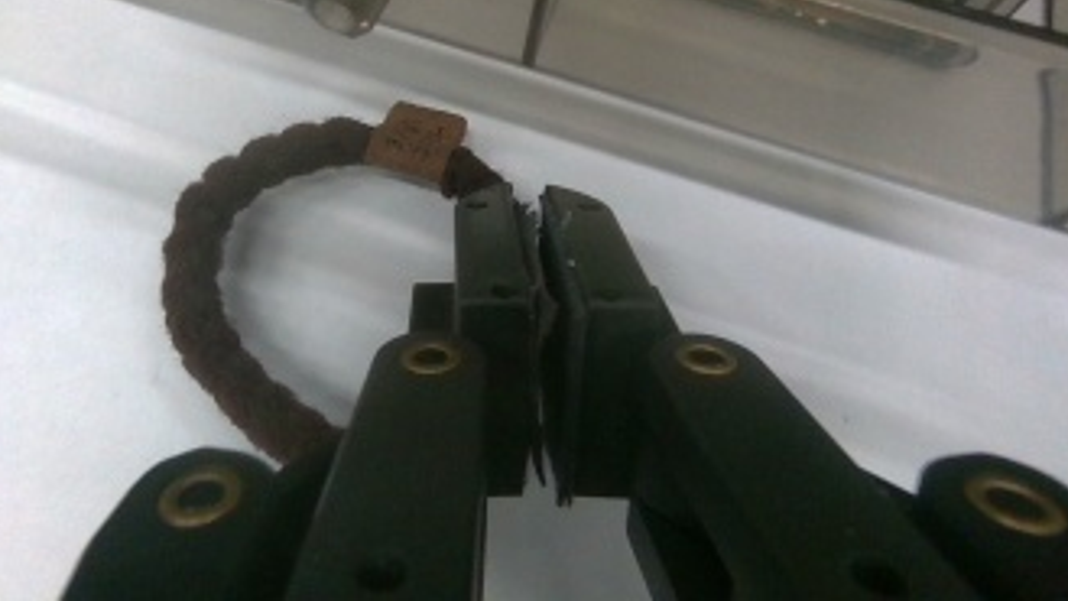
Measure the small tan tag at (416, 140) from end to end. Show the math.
Physical span ≈ 1.2 cm
Endpoints: (377, 128), (451, 151)
Apparent span = √((451 − 377)² + (151 − 128)²) = 77 px
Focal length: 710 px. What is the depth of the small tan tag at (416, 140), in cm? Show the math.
Distance from the camera = focal length × physical span ÷ apparent span = 710 × 1.2 ÷ 77 = 11.1 cm
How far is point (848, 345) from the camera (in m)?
0.120
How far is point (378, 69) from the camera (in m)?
0.142
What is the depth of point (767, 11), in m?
0.079
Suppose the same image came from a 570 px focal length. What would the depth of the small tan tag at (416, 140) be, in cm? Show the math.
Distance from the camera = focal length × physical span ÷ apparent span = 570 × 1.2 ÷ 77 = 8.9 cm
